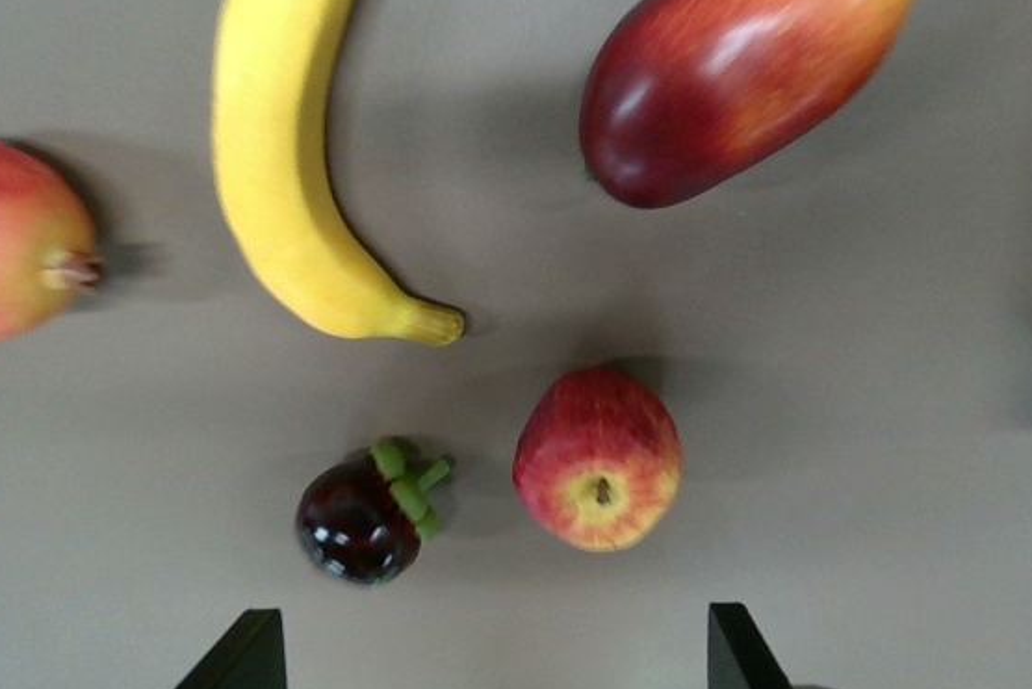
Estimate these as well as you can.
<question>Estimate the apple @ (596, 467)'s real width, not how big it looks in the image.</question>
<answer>7.0 centimeters</answer>
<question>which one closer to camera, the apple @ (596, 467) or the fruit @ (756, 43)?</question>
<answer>the fruit</answer>
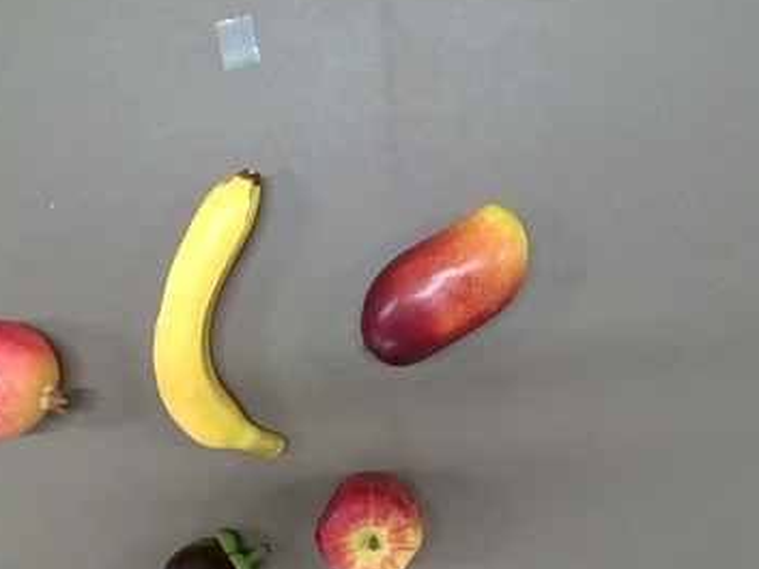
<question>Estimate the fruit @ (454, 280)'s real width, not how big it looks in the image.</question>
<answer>6.3 centimeters</answer>
